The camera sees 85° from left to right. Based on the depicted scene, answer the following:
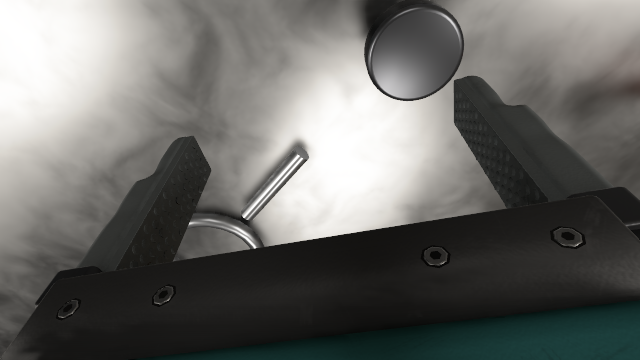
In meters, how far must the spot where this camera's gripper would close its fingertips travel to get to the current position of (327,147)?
0.180

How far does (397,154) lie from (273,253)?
283 millimetres

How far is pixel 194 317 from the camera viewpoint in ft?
0.198

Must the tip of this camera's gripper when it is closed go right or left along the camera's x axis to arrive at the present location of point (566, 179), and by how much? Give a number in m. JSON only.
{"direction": "right", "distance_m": 0.057}

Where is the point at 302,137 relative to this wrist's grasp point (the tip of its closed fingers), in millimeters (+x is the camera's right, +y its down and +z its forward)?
(-17, -17, 173)

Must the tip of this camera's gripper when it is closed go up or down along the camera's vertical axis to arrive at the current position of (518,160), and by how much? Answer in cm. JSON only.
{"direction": "down", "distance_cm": 1.7}

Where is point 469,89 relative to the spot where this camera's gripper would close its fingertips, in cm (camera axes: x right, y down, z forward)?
(5.4, -1.1, -2.3)

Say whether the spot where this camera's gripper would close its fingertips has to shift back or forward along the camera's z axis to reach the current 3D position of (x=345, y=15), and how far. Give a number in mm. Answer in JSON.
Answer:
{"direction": "forward", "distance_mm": 109}

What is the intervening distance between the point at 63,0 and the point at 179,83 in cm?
9.4

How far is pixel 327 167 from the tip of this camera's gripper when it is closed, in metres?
0.195

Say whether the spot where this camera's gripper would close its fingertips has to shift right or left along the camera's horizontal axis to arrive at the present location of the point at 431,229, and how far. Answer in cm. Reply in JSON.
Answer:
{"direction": "right", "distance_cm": 2.0}

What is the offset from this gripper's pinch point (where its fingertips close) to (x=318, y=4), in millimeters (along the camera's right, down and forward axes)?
(-2, -106, 104)

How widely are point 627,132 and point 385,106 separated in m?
0.225

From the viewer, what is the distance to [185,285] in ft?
0.219

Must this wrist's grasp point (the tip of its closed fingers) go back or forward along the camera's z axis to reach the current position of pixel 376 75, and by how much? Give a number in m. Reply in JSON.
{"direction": "forward", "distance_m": 0.085}

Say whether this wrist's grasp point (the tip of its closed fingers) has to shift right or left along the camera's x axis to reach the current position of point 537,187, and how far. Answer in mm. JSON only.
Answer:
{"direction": "right", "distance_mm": 52}

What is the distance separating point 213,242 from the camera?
0.414 meters

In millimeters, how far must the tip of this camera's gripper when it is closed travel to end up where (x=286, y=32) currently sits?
150

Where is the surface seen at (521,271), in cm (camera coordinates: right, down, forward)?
(3.1, 1.4, 5.3)

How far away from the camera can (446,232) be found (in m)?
0.062
